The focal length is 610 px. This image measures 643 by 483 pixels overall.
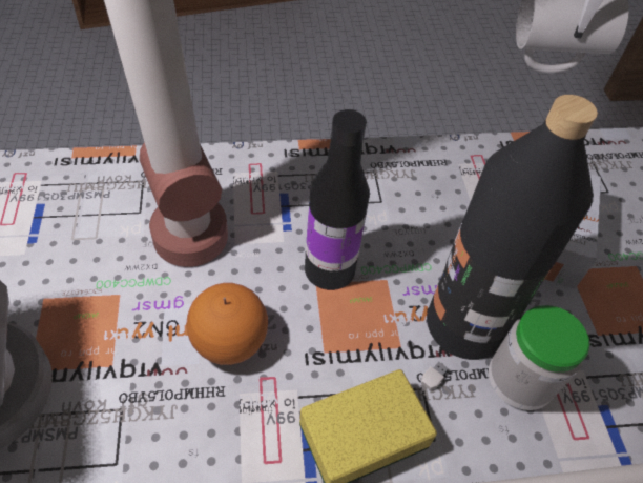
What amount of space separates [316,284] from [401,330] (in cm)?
10.8

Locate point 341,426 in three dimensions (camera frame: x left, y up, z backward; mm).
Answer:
(-19, -170, -570)

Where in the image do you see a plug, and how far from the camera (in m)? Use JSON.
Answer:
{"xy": [434, 376], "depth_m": 0.637}

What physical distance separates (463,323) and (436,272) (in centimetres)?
12.3

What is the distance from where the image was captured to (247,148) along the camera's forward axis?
32.64 inches

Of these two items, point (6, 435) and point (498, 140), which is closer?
point (6, 435)

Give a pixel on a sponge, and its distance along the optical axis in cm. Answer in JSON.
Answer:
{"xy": [366, 428], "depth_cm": 57.0}

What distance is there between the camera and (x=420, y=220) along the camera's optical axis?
0.773 metres

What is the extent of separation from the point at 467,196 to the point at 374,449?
1.227 ft

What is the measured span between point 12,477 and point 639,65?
193.7 centimetres

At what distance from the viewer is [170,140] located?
1.861 ft

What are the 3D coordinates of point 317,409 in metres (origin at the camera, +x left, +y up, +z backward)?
(0.004, -0.157, -0.578)

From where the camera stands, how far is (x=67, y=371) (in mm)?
622

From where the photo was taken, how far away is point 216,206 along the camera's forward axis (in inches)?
28.34

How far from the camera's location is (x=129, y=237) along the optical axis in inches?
28.67

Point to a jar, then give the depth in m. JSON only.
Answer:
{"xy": [538, 357], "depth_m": 0.556}

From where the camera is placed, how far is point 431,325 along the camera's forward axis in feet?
2.199

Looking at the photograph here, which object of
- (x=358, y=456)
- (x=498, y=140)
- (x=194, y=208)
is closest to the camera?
(x=358, y=456)

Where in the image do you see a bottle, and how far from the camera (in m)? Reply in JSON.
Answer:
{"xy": [337, 206], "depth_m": 0.587}

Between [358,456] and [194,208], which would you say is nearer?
[358,456]

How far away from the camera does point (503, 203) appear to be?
483 millimetres
